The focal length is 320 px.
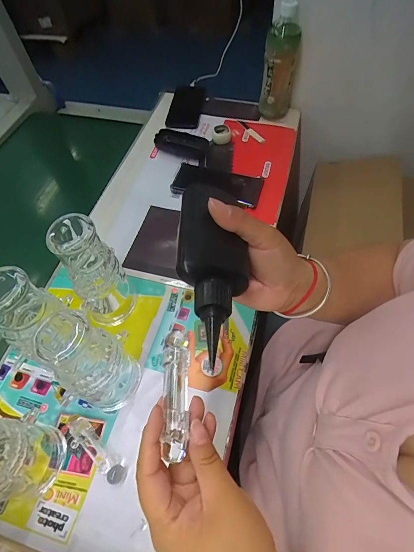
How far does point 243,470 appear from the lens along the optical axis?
471 millimetres

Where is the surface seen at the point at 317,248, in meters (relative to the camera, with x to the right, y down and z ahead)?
(0.329, -0.083, 0.950)

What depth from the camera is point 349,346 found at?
0.300 metres

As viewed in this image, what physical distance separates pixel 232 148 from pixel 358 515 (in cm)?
61.5

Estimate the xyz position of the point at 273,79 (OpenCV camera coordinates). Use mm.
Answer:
(131, -386, 624)

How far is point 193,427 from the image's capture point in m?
0.236

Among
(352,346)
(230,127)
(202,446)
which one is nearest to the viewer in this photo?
(202,446)

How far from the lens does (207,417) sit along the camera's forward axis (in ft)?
0.817

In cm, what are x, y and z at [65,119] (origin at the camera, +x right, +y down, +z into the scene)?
(-38.0, -42.1, 85.6)

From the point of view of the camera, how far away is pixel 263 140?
26.47 inches

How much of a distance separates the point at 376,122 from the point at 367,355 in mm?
666

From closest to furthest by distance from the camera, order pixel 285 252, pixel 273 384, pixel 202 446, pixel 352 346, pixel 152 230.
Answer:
pixel 202 446, pixel 285 252, pixel 352 346, pixel 273 384, pixel 152 230

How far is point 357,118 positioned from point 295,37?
0.753 ft

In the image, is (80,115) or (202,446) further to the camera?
(80,115)

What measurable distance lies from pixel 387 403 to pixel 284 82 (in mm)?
617

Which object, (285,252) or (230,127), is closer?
(285,252)

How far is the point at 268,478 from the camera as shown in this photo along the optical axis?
416mm

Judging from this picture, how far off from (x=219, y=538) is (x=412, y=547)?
0.113 metres

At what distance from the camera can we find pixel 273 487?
40.4cm

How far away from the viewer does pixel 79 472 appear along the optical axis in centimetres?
37.8

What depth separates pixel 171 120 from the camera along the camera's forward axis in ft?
2.328

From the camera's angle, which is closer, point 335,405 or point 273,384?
point 335,405

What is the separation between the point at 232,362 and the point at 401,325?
0.755 feet
